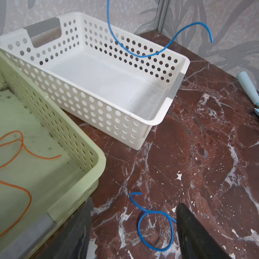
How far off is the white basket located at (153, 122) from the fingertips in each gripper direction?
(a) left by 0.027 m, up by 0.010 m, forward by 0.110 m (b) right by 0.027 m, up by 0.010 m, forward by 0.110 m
(b)

